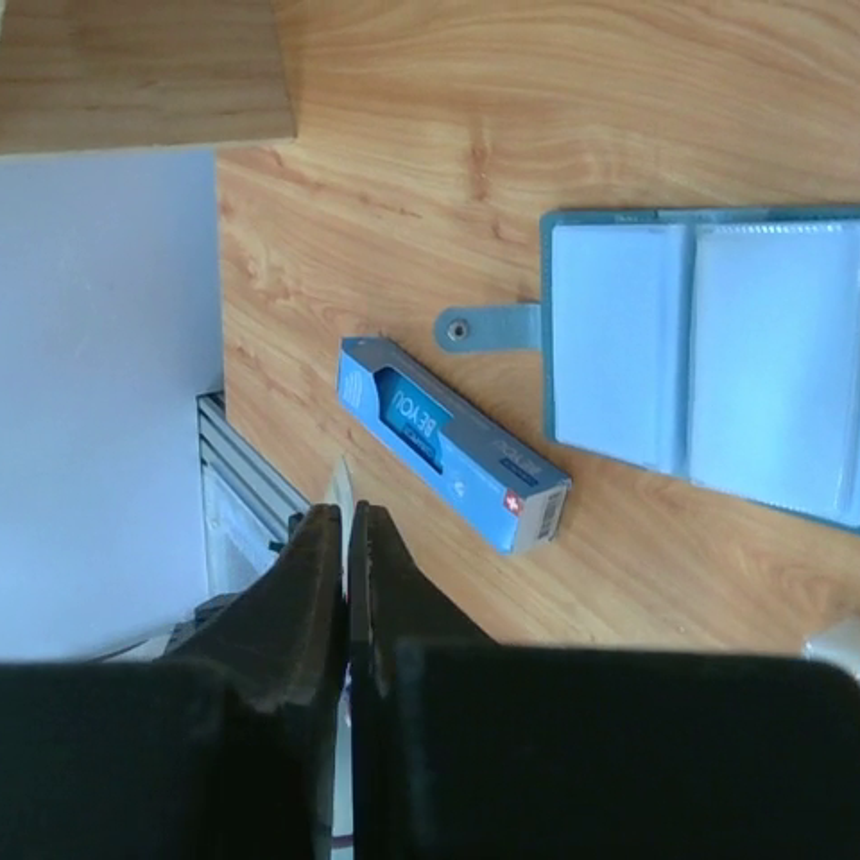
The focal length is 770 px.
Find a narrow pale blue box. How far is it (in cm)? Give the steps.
Pixel: (454, 443)
Edge pixels: (418, 476), (472, 407)
Apparent size = sqrt((472 - 418)^2 + (476 - 407)^2) = 88 px
Actual size: about 4.7 cm
Distance from the camera = focal length * actual size / apparent size = 770 * 4.7 / 88 = 41.1 cm
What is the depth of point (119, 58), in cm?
44.7
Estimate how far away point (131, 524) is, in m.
0.807
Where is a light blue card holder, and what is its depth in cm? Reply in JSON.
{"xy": [758, 368], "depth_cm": 26.0}
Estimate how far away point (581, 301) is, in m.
0.318
